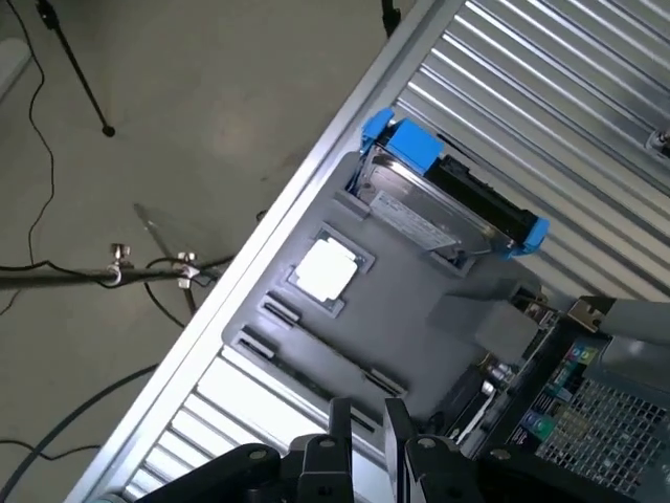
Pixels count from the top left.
The spot at (565, 433) sits 302 mm from the camera.
From where the picture was taken, the tray near (419, 314) is about 367 mm away.
The z-distance from the camera to the spot at (424, 440) is 104 mm.
The Euclidean distance from the tray near (419, 314) to the spot at (565, 433) measures 140 mm.
The distance between the lens and the spot at (171, 336) is 1195 mm.
Measured from the camera, the spot at (62, 117) is 1231 mm away.
The picture puts the spot at (18, 231) at a depth of 1207 mm.
The estimated depth of the spot at (158, 39) from the camera is 1259 mm.
